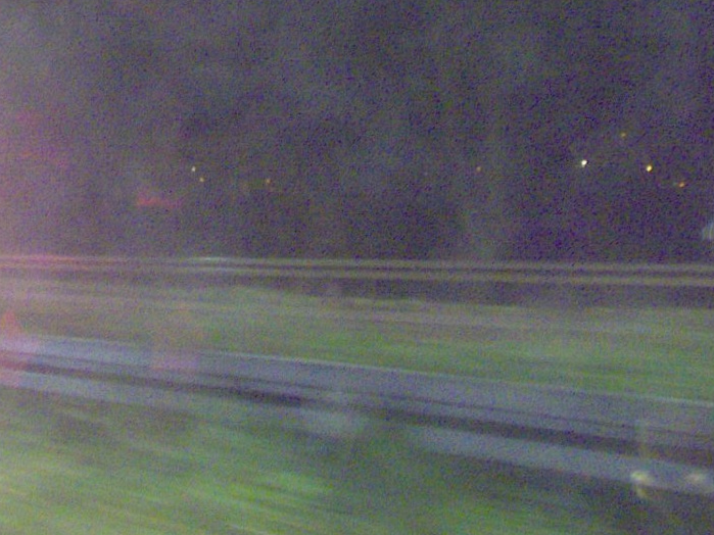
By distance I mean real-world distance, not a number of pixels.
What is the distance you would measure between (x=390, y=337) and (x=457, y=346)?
0.68 m

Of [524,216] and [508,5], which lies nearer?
[508,5]

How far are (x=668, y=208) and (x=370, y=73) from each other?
1690 centimetres

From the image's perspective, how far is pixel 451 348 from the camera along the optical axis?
13.4 feet

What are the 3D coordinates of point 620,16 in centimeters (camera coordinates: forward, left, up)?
(1793, -440, 413)

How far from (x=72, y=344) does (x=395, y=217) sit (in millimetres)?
16788

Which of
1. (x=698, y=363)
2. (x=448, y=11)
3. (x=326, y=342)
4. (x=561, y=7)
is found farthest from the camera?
(x=448, y=11)

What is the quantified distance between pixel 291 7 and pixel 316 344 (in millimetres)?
2472

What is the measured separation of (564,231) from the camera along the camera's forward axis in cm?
2241

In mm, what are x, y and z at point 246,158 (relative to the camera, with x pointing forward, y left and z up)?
(24394, 2673, 2555)

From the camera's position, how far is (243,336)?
4487 millimetres

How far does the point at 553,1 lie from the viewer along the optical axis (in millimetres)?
16234

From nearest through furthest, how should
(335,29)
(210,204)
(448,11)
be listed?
(335,29)
(448,11)
(210,204)

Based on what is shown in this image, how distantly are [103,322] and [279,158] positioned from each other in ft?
66.7

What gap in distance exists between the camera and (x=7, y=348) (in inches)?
210

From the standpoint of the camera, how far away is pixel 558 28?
1716 centimetres

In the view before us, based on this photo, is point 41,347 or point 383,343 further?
point 41,347

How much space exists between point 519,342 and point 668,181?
32.5m

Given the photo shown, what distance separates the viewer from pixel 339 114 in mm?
21454

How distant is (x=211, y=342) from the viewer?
15.1 ft

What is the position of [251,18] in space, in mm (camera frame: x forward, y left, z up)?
(2413, 254, 578)

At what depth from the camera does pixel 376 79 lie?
21.6 m

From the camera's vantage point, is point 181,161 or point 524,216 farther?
point 181,161
